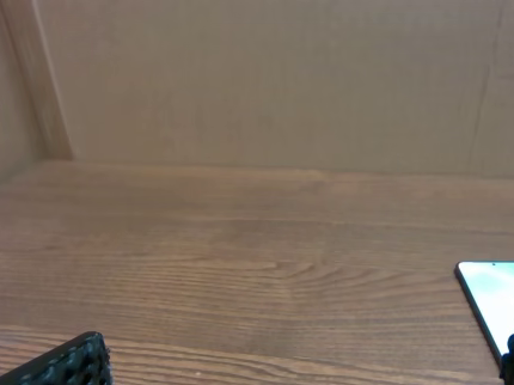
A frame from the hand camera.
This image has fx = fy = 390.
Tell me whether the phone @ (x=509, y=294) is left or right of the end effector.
The phone @ (x=509, y=294)? right.
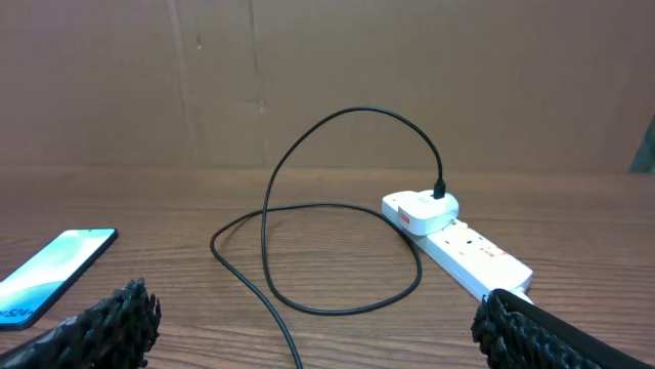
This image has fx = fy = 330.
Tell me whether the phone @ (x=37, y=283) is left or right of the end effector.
The phone @ (x=37, y=283)? left.
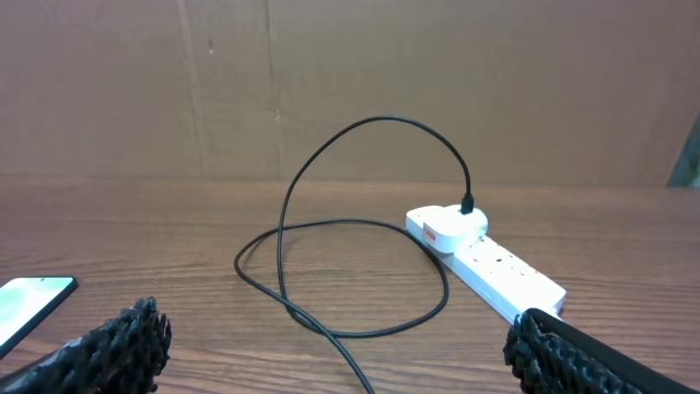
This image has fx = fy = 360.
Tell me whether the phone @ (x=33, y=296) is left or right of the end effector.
The phone @ (x=33, y=296)? left.
